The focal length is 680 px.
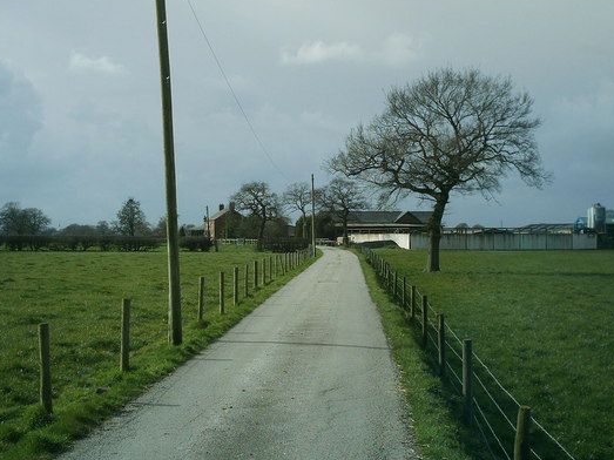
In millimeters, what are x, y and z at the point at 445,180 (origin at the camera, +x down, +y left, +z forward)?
(-2719, -7544, 36797)

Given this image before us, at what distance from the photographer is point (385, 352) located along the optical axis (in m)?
12.1

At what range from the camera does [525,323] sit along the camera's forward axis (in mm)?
17274

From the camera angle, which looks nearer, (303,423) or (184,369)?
(303,423)

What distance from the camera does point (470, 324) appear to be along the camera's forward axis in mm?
17156

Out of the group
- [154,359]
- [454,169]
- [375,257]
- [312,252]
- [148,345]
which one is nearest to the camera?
[154,359]

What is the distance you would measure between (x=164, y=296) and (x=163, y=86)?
38.8ft

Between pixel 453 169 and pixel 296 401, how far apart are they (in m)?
29.3

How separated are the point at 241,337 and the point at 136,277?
64.1ft

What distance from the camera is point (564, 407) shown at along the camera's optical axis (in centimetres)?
1001

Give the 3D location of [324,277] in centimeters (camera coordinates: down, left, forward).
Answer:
(235, -87, 3358)

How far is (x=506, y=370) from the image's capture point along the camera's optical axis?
39.9ft

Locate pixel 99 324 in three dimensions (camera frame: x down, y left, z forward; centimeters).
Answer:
(227, 499, 1635)

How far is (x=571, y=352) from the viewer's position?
44.6 feet

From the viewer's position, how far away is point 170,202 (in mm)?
13129

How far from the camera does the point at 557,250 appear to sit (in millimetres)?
76186

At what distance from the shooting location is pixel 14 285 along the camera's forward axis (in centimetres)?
2573

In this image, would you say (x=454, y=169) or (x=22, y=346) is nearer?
(x=22, y=346)

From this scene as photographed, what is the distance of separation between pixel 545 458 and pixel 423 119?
30124mm

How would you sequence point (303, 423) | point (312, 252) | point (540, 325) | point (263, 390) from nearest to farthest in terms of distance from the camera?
1. point (303, 423)
2. point (263, 390)
3. point (540, 325)
4. point (312, 252)

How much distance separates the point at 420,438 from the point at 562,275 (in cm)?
3212

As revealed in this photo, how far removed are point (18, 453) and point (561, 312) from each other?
1678cm
